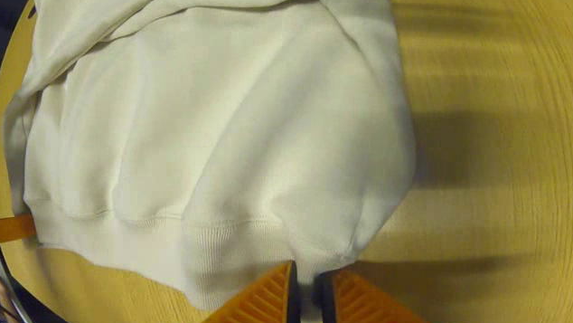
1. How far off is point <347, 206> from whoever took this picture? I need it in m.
It's about 0.128 metres away.
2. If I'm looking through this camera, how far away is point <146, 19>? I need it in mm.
181 millimetres from the camera.
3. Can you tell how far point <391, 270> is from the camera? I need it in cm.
13.5 centimetres.
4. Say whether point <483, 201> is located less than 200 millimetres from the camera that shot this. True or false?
True.
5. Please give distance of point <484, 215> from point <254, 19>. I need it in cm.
Around 17.9 centimetres.
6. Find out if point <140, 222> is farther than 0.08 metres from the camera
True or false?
True.
